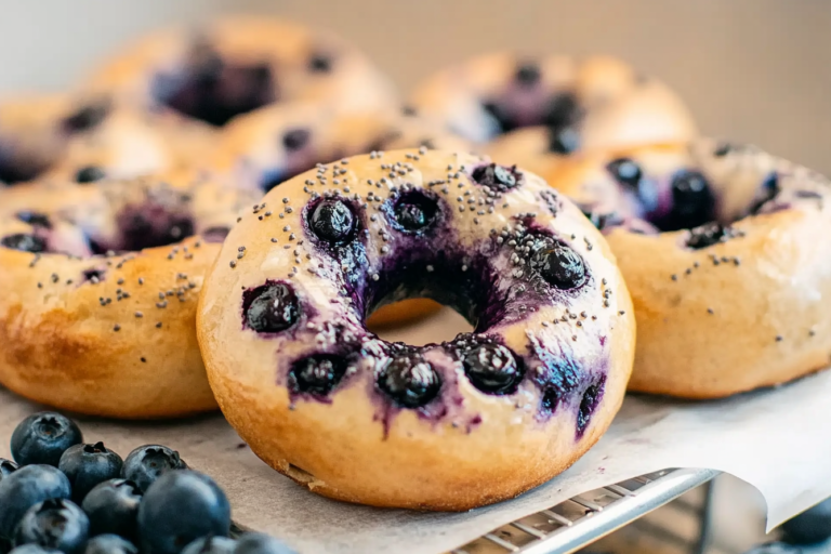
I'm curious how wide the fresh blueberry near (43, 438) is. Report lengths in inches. approximately 0.6 inches
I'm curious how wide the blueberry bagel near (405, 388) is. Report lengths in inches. approximately 3.7 inches
